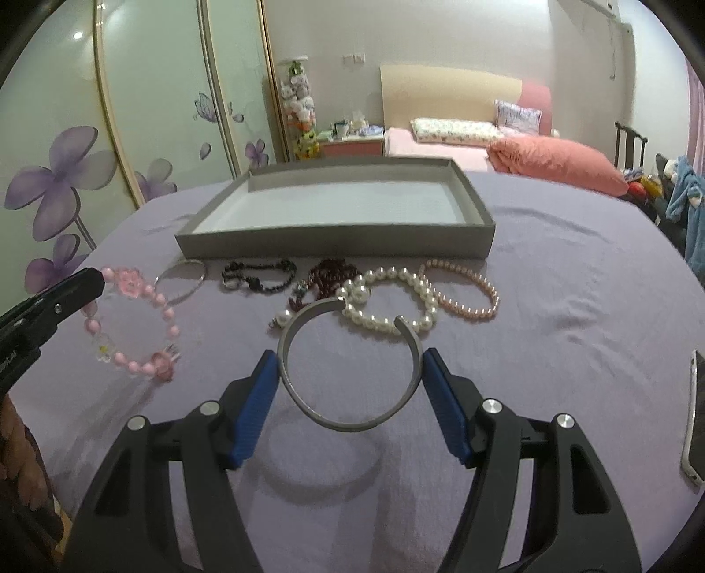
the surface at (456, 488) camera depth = 0.10m
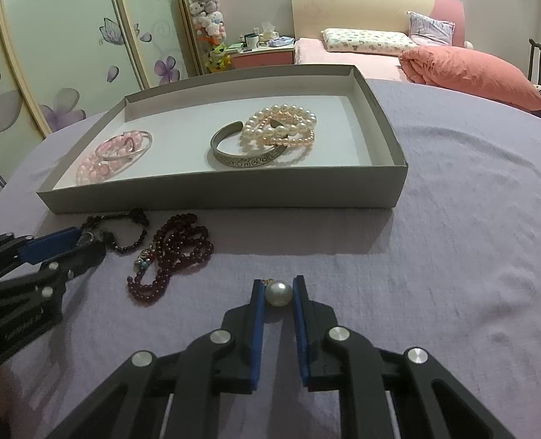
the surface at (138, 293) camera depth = 0.14m
